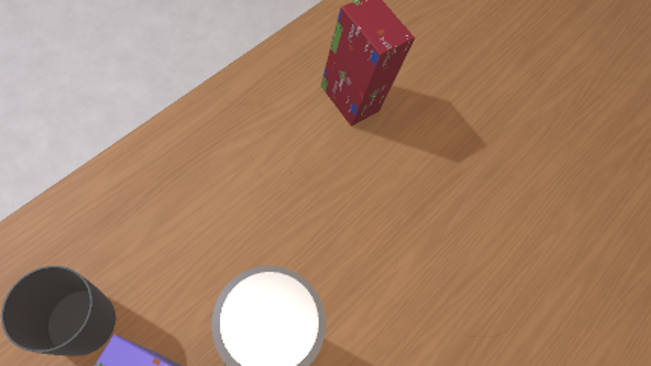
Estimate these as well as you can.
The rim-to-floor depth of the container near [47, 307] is 62 millimetres.
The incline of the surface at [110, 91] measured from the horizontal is 0 degrees.
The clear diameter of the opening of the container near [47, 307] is 47 millimetres.
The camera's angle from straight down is 26 degrees.
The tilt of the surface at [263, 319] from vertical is 90 degrees.
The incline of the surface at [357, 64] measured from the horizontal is 90 degrees.
